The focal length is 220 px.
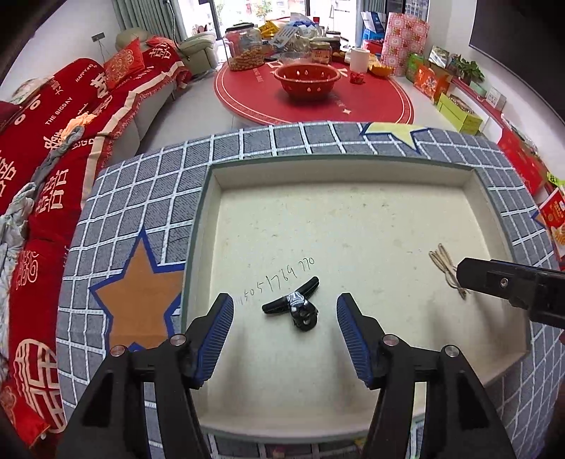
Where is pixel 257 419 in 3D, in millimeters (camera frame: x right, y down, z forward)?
(-20, 126, 116)

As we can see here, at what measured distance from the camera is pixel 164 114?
1388 mm

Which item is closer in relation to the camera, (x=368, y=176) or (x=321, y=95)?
(x=368, y=176)

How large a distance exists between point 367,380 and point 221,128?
1.412m

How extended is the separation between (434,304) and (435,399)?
11.7cm

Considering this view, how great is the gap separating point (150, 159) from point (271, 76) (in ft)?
1.968

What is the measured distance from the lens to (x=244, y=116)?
1.570 feet

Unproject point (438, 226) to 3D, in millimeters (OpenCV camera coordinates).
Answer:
(149, -15, 174)

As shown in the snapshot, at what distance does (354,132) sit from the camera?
0.805ft

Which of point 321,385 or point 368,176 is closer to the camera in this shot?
point 321,385

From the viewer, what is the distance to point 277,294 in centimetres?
15.7

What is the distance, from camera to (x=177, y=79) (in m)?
1.345

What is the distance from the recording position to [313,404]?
0.393 ft

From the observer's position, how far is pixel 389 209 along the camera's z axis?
18.4 centimetres

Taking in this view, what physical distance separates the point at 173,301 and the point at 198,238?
0.060m

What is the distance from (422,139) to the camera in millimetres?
238

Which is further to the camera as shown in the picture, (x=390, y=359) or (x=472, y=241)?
(x=472, y=241)

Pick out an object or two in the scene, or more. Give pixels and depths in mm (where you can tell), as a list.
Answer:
- black hair clip (295, 305): 136 mm
- checked cloth (141, 198): 221 mm
- shallow cream tray (353, 177): 194 mm
- red bowl (306, 78)
- red-covered sofa (53, 148)
- round red table (310, 113): 464 mm
